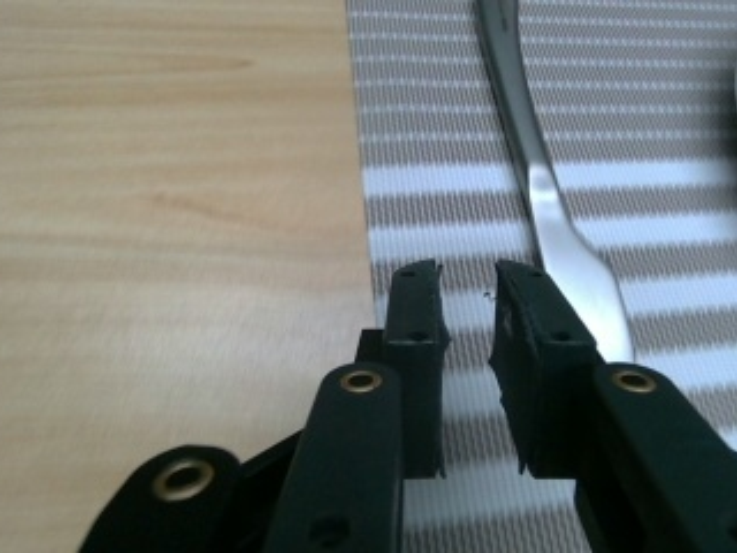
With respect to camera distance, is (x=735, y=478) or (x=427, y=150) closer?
(x=735, y=478)

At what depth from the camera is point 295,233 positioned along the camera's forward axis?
0.14 m

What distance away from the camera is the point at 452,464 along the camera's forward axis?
0.383 feet

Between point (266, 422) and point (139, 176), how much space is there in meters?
0.08

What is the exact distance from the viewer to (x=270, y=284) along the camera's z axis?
13.8 cm

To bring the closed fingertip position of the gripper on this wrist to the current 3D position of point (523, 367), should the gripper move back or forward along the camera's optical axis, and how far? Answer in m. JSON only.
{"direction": "back", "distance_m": 0.031}

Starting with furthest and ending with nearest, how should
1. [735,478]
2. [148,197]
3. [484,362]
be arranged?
[148,197], [484,362], [735,478]

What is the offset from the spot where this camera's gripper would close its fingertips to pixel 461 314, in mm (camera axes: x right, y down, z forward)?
(5, 3, 23)

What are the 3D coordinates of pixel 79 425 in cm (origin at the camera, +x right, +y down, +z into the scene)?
(-6.5, 3.4, 12.0)

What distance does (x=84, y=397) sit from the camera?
12.2cm

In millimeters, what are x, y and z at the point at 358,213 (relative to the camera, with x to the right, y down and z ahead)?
(-3, -19, 149)

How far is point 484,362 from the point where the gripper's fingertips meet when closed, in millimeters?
24

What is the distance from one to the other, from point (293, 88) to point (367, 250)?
0.222 ft

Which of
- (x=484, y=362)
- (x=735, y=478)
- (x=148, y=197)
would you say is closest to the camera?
(x=735, y=478)

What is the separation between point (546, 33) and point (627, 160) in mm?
66

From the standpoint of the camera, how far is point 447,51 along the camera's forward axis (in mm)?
185

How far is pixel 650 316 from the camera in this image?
0.14 metres

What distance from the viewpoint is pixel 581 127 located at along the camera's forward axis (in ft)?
0.56

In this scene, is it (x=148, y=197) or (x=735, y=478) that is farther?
(x=148, y=197)

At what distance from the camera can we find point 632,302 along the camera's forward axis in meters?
0.14

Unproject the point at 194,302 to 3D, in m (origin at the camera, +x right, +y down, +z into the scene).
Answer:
(-0.045, 0.007, 0.135)

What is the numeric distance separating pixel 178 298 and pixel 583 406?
104mm

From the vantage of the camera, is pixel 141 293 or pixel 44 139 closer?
pixel 141 293

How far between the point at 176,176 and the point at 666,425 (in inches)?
5.56

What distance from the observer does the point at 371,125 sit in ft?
0.54

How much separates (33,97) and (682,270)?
0.682ft

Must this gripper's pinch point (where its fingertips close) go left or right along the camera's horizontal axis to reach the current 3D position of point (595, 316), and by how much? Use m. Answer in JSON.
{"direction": "right", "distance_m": 0.042}
